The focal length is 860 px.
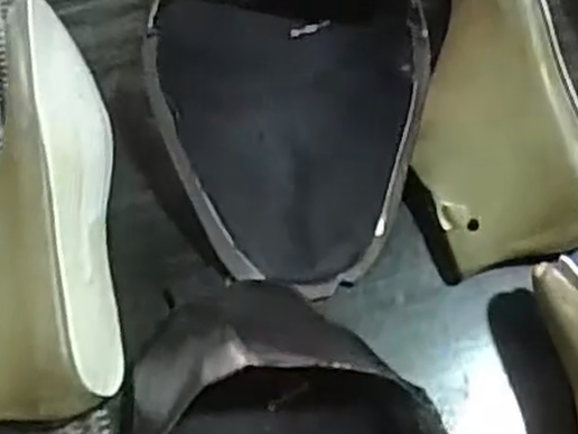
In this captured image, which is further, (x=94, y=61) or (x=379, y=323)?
(x=94, y=61)

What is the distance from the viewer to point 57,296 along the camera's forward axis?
0.527 meters

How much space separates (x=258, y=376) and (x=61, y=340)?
0.413 ft

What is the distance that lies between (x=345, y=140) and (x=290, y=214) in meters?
0.065

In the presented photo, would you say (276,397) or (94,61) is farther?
(94,61)

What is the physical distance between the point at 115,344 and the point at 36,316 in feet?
0.202

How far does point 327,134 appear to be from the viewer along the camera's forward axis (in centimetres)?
61.2

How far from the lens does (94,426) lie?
1.875 ft

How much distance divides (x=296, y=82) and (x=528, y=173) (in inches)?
7.18

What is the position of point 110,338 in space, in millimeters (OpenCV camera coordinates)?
(-115, 78, 564)

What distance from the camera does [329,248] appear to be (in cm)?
59.6

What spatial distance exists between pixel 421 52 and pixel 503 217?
0.123m

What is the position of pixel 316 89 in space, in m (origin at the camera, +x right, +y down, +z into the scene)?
(0.020, -0.094, 0.629)

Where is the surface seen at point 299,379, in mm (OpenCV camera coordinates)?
(7, 104, 557)

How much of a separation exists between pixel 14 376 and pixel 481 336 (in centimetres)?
30.2

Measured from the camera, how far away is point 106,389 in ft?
1.806

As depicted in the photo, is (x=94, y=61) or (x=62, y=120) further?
(x=94, y=61)

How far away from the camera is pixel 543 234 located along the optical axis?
560mm

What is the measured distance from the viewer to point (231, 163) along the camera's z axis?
2.013 feet

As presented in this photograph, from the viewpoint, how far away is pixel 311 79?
63.4 centimetres

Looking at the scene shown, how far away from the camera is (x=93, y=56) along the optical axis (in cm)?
66.3
